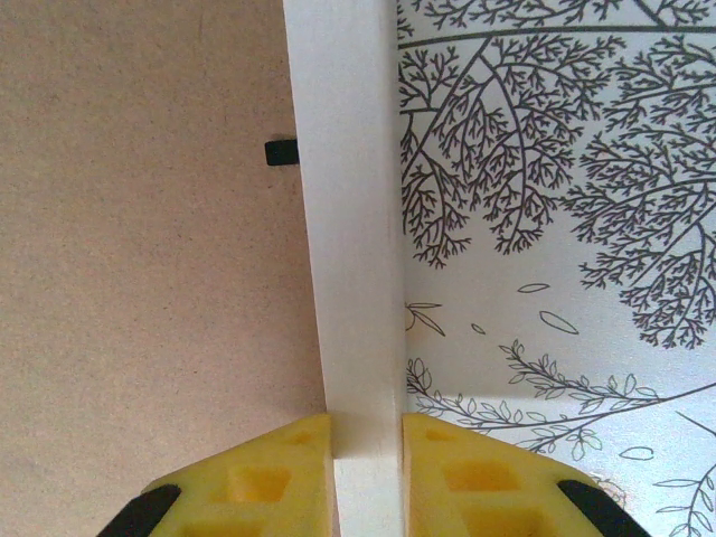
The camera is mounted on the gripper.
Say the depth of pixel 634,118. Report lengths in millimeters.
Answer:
75 mm.
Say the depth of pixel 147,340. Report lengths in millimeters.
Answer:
109 mm.
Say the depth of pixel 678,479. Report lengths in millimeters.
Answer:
100 mm.
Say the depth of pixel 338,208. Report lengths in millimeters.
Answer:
79 mm.
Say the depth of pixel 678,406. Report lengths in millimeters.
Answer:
93 mm.
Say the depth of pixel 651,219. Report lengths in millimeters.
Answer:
80 mm.
